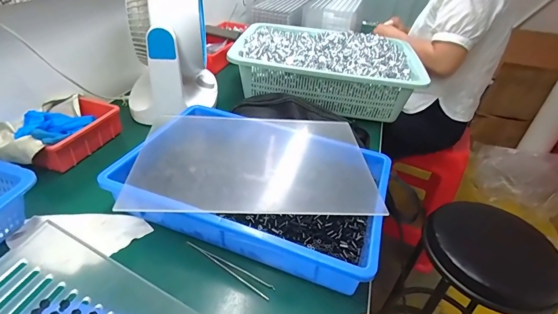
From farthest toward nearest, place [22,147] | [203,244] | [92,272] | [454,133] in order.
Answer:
1. [454,133]
2. [22,147]
3. [203,244]
4. [92,272]

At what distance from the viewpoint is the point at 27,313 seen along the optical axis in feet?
0.724

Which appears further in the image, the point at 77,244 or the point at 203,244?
the point at 203,244

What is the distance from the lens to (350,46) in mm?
753

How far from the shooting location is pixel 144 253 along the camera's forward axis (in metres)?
0.419

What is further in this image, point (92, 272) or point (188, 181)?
point (188, 181)

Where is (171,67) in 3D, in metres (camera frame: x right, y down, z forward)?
(-0.194, -0.162, 0.587)

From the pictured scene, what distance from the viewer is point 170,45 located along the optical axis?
0.569 m

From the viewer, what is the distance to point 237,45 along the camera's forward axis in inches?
30.06

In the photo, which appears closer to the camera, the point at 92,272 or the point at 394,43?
the point at 92,272

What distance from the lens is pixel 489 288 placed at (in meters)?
0.666

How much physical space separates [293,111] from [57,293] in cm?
45.1

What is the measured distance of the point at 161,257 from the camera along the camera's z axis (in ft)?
1.366

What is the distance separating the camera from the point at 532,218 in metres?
1.802

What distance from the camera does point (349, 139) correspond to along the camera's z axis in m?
0.561

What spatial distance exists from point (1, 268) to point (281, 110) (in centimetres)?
46.4

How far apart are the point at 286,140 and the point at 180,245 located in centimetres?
23.5

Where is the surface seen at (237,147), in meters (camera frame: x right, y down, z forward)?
(-0.071, -0.016, 0.549)

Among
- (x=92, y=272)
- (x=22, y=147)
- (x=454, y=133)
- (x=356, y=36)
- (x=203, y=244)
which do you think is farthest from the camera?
(x=454, y=133)

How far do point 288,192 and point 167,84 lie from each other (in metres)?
0.314

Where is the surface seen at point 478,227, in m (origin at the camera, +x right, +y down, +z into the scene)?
(0.539, 0.192, 0.878)

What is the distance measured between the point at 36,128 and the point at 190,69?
27.9 centimetres

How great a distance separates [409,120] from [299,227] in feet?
2.731
